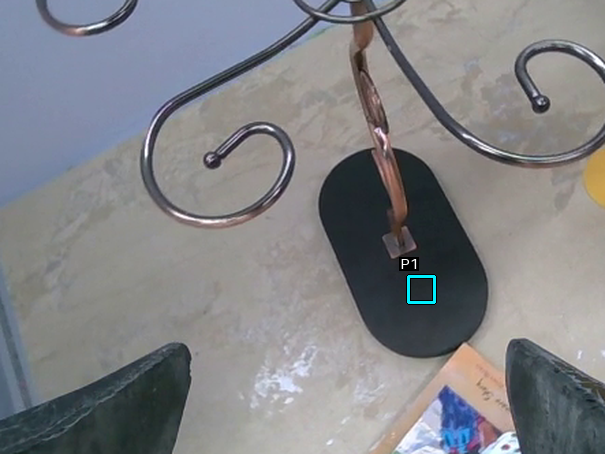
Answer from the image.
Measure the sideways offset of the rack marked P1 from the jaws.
right: 51 millimetres
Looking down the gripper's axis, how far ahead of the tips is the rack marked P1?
226 millimetres
